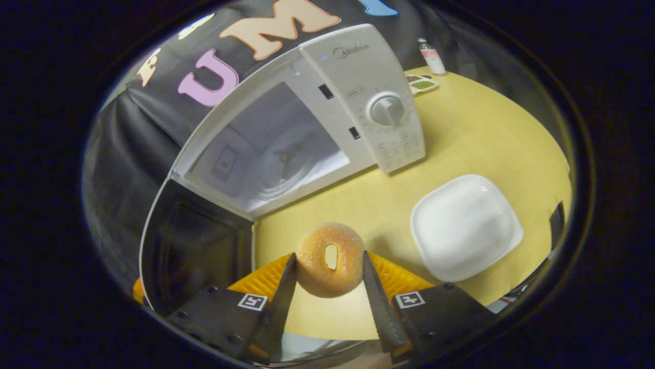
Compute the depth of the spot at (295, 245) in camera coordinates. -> 289 mm
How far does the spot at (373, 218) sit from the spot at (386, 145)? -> 122 mm
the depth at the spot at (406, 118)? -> 163 mm
